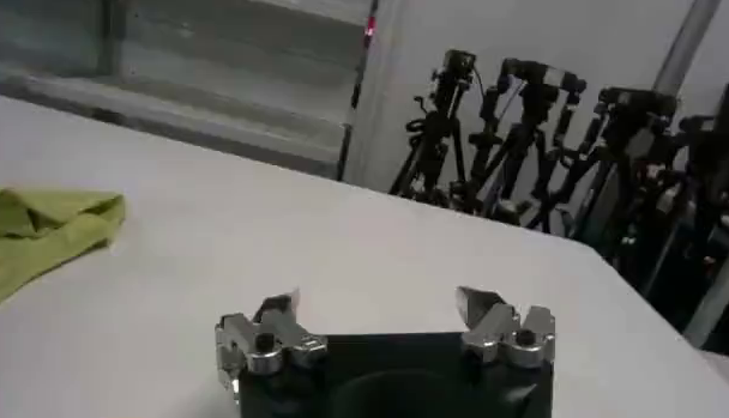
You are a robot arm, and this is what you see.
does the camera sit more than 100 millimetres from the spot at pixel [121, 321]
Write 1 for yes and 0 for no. 1
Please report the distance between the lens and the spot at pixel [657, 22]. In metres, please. 1.392 metres
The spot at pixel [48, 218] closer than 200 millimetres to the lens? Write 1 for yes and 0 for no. 0
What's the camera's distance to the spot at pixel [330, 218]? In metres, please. 0.503 metres
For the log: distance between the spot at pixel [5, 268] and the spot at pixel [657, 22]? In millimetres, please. 1851 millimetres
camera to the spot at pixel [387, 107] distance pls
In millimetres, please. 1529 millimetres
